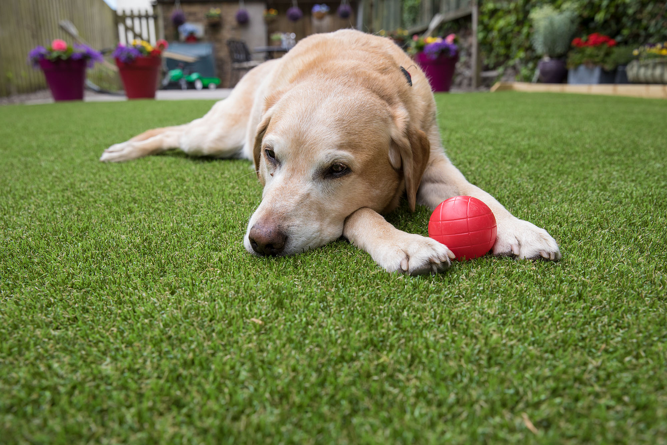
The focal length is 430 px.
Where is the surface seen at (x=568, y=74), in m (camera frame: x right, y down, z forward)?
(5.39, -3.38, 9.77)

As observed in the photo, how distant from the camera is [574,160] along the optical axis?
314 cm

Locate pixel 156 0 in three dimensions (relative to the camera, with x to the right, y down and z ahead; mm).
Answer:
(-7818, -9804, 18875)

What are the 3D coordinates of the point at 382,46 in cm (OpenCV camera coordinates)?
(31, -110, 266)

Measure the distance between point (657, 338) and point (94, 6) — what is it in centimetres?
2021

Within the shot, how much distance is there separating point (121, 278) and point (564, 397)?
1388 millimetres

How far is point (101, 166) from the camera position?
10.8ft

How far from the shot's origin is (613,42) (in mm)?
8539

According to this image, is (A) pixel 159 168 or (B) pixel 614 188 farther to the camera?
(A) pixel 159 168

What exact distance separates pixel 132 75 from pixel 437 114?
10323mm

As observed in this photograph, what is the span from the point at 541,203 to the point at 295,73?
1.51 metres

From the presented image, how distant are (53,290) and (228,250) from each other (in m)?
0.60

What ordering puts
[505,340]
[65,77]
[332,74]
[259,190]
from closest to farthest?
[505,340] → [332,74] → [259,190] → [65,77]

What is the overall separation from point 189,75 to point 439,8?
9804 millimetres

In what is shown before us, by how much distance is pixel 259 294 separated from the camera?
1.36 m

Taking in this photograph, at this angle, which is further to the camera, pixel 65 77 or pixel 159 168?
pixel 65 77

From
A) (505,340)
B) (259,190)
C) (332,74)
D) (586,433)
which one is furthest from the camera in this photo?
(259,190)

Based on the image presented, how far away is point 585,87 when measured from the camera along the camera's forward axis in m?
8.88

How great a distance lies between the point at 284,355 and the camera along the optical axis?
1.08 m

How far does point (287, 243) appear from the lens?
1680 mm

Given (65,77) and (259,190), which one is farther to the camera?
(65,77)

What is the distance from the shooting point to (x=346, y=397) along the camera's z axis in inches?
37.2

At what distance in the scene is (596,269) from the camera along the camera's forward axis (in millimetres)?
1499
